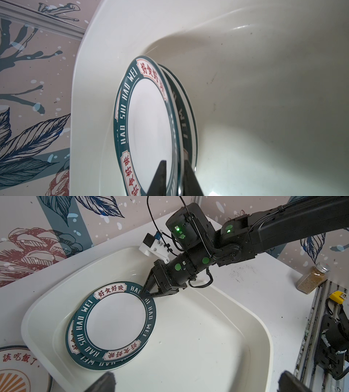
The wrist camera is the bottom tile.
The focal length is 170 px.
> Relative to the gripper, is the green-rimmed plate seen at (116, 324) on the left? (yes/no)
yes
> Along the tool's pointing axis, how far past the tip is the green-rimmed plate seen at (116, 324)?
about 27.3cm
